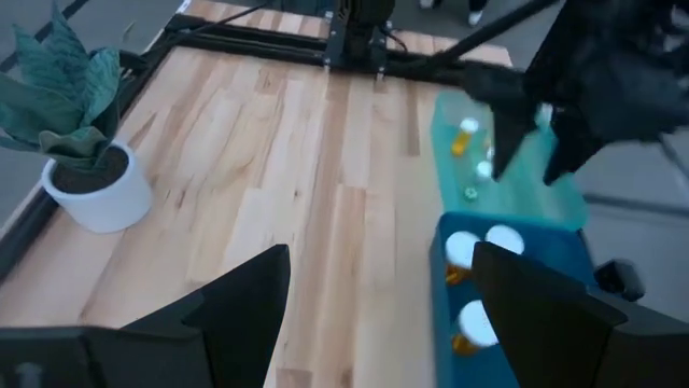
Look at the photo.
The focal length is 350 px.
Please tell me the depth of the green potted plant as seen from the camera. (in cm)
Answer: About 32.4 cm.
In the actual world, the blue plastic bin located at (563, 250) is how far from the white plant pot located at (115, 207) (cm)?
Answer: About 57.3 cm.
